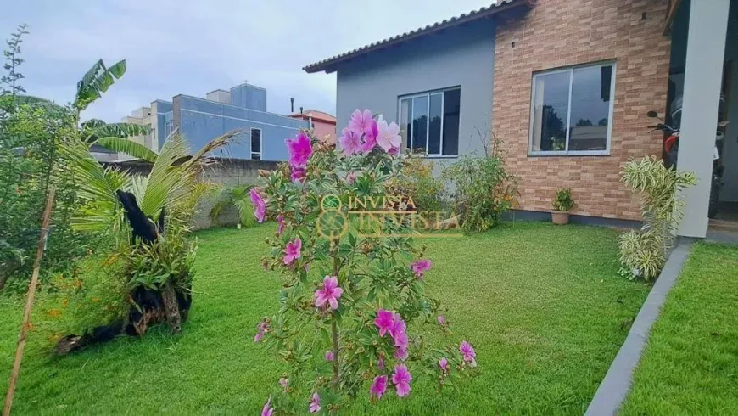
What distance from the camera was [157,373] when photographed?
2.96 meters

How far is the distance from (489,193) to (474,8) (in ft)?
14.3

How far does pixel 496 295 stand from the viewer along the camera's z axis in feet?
13.6

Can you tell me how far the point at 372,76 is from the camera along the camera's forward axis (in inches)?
429

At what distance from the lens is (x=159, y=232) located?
3.75 meters

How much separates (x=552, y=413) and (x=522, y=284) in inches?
94.1

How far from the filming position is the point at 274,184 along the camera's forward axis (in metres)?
1.67

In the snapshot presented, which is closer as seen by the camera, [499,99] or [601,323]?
[601,323]

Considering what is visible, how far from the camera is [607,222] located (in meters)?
7.08

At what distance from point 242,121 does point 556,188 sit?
1778 centimetres

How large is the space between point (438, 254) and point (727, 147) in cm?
689

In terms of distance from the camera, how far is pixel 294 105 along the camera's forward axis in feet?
116

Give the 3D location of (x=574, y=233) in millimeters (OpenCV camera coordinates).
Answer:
(3767, 474, 6566)

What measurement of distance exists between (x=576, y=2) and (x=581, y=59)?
117 centimetres

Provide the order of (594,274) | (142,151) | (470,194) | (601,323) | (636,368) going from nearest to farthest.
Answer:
(636,368)
(601,323)
(594,274)
(142,151)
(470,194)

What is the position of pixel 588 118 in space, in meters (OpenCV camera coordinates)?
(4.42, -1.81, 7.23)

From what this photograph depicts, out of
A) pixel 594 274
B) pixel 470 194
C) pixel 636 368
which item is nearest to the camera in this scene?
pixel 636 368

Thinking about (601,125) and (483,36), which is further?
(483,36)

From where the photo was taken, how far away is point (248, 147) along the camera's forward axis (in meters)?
20.4

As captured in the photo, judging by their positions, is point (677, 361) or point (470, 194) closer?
point (677, 361)

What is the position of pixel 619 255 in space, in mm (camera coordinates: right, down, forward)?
(3597, 688, 5145)

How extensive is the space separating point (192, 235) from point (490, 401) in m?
8.16

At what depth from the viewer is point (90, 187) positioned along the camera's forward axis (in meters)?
3.17
